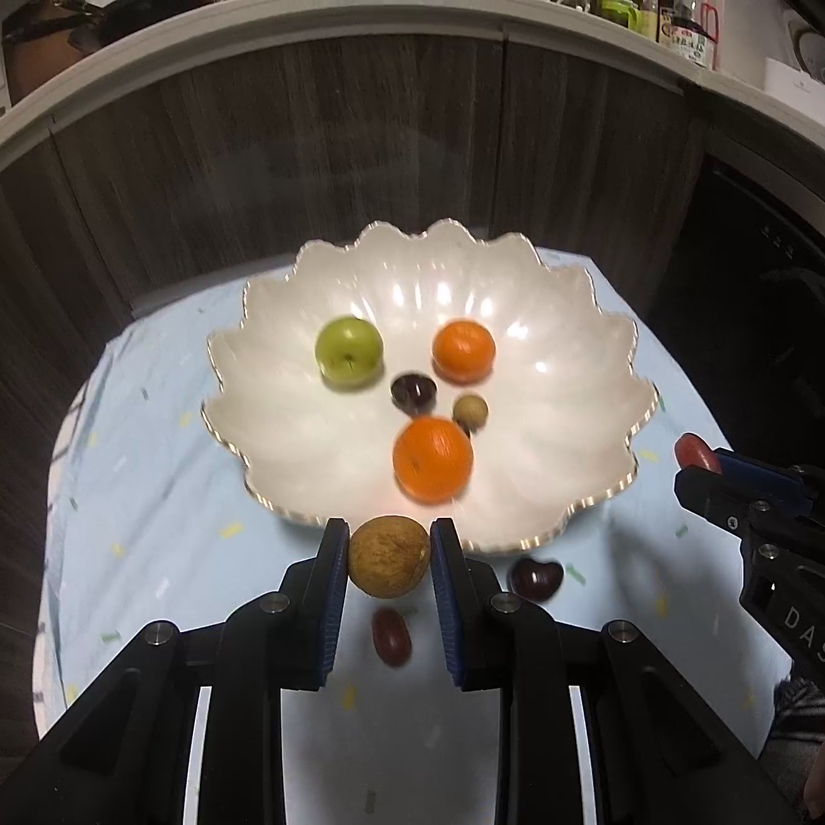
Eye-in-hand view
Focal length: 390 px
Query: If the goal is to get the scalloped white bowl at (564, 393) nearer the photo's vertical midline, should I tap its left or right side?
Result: right
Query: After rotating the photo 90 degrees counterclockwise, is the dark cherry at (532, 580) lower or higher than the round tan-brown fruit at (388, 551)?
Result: higher
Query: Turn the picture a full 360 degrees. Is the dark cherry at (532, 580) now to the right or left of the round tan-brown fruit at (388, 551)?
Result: right
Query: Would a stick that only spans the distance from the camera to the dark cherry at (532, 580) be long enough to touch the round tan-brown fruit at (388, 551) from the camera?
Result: yes
